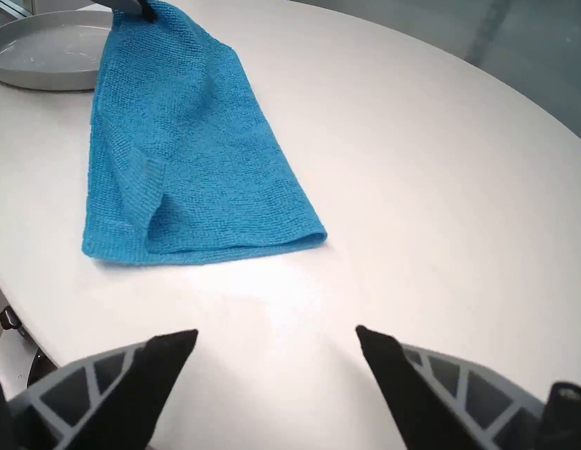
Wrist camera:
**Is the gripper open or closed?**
The gripper is open.

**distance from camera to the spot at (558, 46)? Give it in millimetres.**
686 mm

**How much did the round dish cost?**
I can't tell its price from the photo.

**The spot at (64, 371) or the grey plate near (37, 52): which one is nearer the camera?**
the spot at (64, 371)

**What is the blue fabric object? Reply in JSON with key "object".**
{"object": "towel"}

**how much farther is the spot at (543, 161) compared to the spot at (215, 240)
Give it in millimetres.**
237 mm

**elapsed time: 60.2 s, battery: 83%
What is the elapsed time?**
The elapsed time is 60.2 s.

